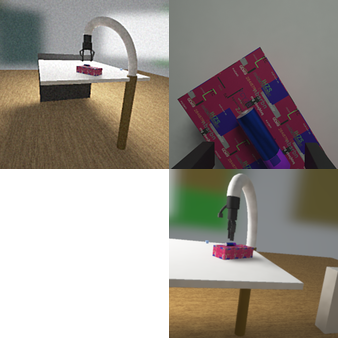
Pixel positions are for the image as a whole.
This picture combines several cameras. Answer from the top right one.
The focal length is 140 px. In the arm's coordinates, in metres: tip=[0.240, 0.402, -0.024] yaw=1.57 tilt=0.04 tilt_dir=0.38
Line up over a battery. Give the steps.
Battery: at (262, 140)
Going straight down, the gripper lands at: (260, 144)
Offset right in the picture ~ 0.001 m
Offset up in the picture ~ 0.003 m
Picture right, in the arm's axes = (cos(yaw), sin(yaw)) = (cos(1.57), sin(1.57)) = (0.001, 1.000)
Picture up, in the arm's axes = (-sin(yaw), cos(yaw)) = (-1.000, 0.001)
Move = offset right * picture right + offset up * picture up = 0.001 * (0.001, 1.000) + 0.003 * (-1.000, 0.001) = (-0.003, 0.001) m
Goal = tip + move = (0.240, 0.402) + (-0.003, 0.001) = (0.237, 0.403) m
Length of the move = sqrt((-0.003)**2 + 0.001**2) = 0.003 m
Lined up to begin with (within 0.02 m)? 0.003 < 0.02, so yes
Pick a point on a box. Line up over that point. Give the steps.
Box: at (240, 96)
Going straight down, the gripper lands at: (260, 144)
Offset right in the picture ~ -0.023 m
Offset up in the picture ~ 0.041 m
Picture right, in the arm's axes = (cos(yaw), sin(yaw)) = (cos(1.57), sin(1.57)) = (0.001, 1.000)
Picture up, in the arm's axes = (-sin(yaw), cos(yaw)) = (-1.000, 0.001)
Move = offset right * picture right + offset up * picture up = -0.023 * (0.001, 1.000) + 0.041 * (-1.000, 0.001) = (-0.041, -0.023) m
Goal = tip + move = (0.240, 0.402) + (-0.041, -0.023) = (0.199, 0.379) m
Length of the move = sqrt((-0.041)**2 + (-0.023)**2) = 0.047 m
Lined up to begin with (within 0.02 m)? 0.047 >= 0.02, so no
